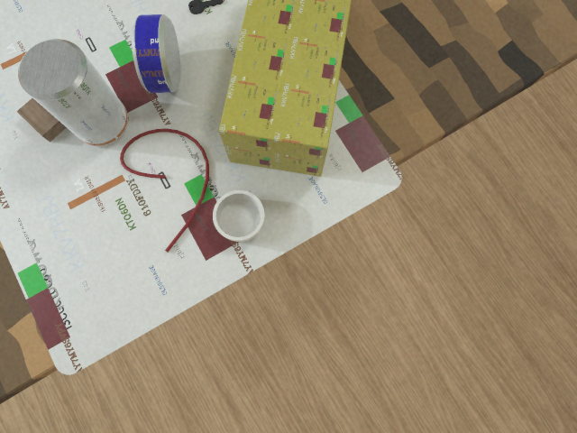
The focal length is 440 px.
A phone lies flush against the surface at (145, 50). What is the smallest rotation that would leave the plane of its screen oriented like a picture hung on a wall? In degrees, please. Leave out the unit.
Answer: 62
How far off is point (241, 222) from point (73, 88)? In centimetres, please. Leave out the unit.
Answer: 21.6
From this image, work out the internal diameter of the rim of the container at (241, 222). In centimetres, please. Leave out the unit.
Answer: 5.0
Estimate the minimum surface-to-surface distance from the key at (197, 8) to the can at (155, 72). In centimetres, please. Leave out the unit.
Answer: 5.6
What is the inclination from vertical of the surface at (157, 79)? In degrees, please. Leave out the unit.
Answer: 17
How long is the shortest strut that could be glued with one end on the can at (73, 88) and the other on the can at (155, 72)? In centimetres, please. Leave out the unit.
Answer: 3.2
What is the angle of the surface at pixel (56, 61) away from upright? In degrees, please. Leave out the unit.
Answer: 90
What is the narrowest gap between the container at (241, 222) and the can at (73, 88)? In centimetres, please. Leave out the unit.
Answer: 14.9
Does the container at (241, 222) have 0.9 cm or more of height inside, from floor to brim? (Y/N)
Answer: Y
